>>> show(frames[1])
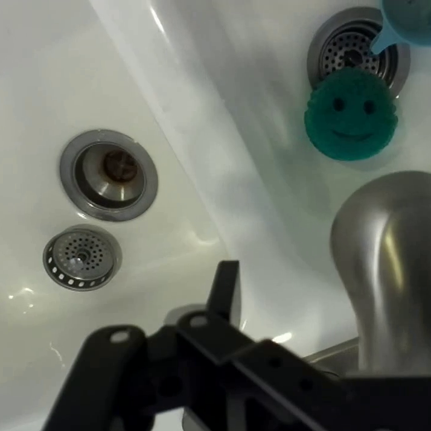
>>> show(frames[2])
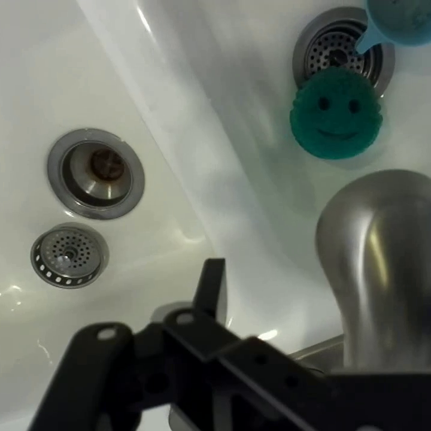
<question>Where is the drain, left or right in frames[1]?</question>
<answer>right</answer>
